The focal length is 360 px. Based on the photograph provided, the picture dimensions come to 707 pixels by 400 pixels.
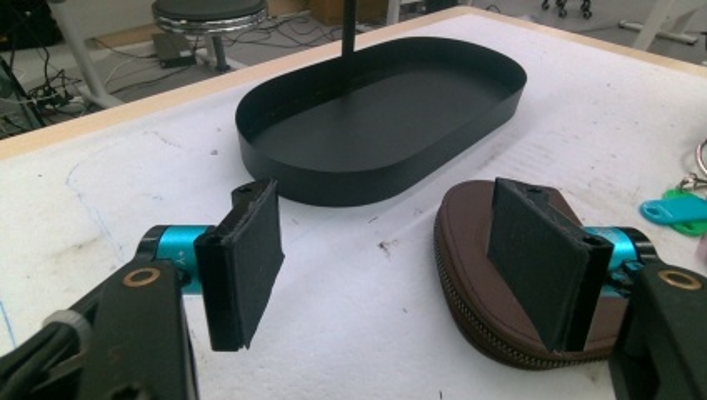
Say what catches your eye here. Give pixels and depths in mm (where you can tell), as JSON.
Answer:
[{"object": "pouch", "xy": [497, 279]}, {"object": "tray", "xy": [376, 142], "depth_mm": 301}]

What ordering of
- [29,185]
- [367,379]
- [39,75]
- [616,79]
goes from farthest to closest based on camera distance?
1. [39,75]
2. [616,79]
3. [29,185]
4. [367,379]

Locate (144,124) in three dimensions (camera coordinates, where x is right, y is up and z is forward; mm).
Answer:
(-182, 66, 313)

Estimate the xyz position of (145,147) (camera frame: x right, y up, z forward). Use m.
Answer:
(-0.165, 0.042, 0.286)

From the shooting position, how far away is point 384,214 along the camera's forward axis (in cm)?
23.9

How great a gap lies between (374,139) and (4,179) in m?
0.270

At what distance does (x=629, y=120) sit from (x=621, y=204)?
0.144 m

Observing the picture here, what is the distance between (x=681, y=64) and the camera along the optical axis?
1.539ft

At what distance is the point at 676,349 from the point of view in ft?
0.174

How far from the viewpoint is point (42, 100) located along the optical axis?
151.8 cm

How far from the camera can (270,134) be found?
305mm

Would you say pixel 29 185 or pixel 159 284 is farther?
pixel 29 185

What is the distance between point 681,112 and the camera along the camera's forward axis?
364 millimetres

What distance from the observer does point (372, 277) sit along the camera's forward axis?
0.665 ft

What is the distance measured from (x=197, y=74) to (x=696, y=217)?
78.67 inches

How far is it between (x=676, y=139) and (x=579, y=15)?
3142 mm

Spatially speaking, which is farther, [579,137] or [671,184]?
[579,137]

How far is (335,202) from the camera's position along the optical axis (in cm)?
23.9
